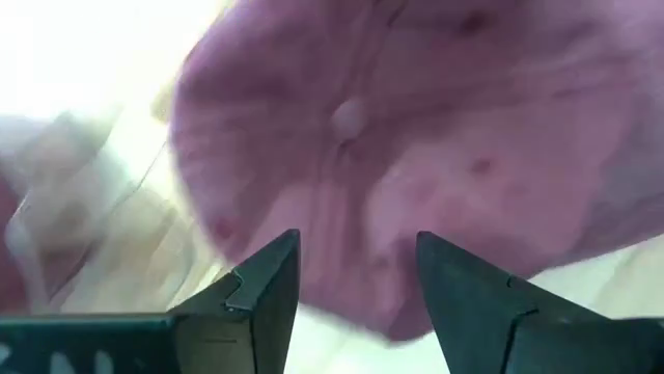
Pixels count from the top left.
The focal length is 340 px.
farther from camera: pixel <343, 207> than pixel <54, 31>? Answer: no
Pixel <601, 128> or pixel <577, 268>: which one is farther away from the camera? Answer in a sentence. Answer: My answer is pixel <577, 268>.
From the camera, how far is pixel <363, 318>? Tell me briefly. Answer: About 13.4cm from the camera.
the depth at pixel <355, 348>? Answer in a sentence. Answer: I'd say 19.9cm.
How far into the scene is pixel <243, 237>, counting from the camera? Tell me briefly. Answer: Estimated at 14.2cm.
Tell me how far it is between pixel <363, 318> and pixel <355, 348>. Answer in a sentence. Answer: It's about 7.8cm.
